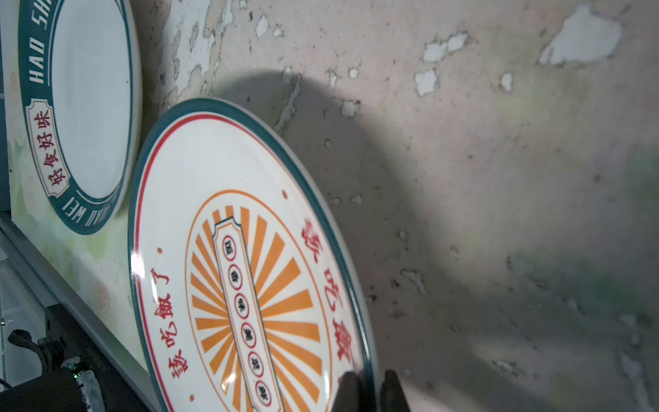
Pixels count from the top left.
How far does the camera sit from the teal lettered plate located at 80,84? It's about 24.3 centimeters away.
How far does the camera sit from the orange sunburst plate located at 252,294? It's about 15.1 centimeters away.
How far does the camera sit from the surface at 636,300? It's about 6.9 centimeters away.
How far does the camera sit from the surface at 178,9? It's about 17.4 centimeters away.
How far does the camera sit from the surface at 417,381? It's about 10.9 centimeters away.
